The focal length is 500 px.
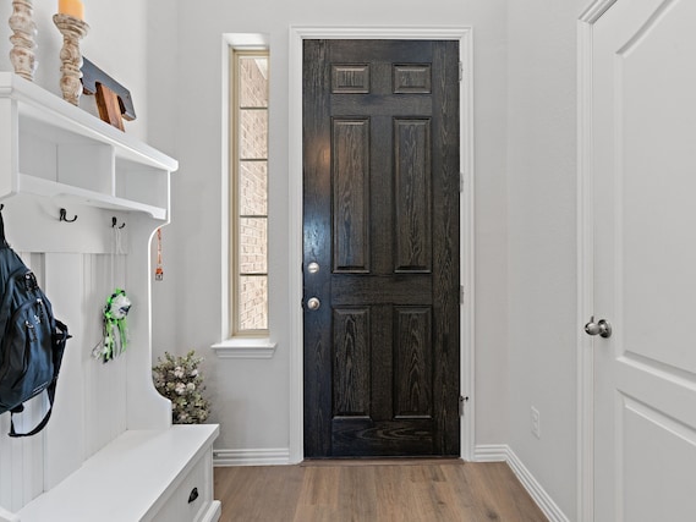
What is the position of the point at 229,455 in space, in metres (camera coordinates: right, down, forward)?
(-0.64, 1.05, 2.74)

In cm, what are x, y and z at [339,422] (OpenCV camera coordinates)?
(-5, 88, 273)

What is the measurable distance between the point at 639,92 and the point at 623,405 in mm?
950

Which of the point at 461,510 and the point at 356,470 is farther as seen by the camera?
the point at 356,470

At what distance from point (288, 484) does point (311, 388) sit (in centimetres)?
49

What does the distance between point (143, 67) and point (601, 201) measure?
81.9 inches

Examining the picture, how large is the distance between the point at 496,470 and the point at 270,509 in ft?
3.83

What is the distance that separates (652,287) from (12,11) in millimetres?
1968

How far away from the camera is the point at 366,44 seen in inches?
107

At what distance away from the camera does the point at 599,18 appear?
1.70m

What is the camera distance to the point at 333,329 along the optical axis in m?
2.73

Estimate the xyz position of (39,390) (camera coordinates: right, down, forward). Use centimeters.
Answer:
(-80, 34, 134)

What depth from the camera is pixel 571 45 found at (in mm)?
1907

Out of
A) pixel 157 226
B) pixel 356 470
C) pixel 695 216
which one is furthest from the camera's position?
pixel 356 470

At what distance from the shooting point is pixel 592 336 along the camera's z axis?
68.8 inches

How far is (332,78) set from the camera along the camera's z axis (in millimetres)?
2731

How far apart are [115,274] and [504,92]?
84.9 inches

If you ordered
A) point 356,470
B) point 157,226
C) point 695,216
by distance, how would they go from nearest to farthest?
point 695,216
point 157,226
point 356,470

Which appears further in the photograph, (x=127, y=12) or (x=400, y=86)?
(x=400, y=86)

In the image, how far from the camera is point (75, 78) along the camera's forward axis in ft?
5.08

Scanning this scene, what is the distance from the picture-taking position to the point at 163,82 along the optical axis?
2.58 m

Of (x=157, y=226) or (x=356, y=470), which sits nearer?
(x=157, y=226)

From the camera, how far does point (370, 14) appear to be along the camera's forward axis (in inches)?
107
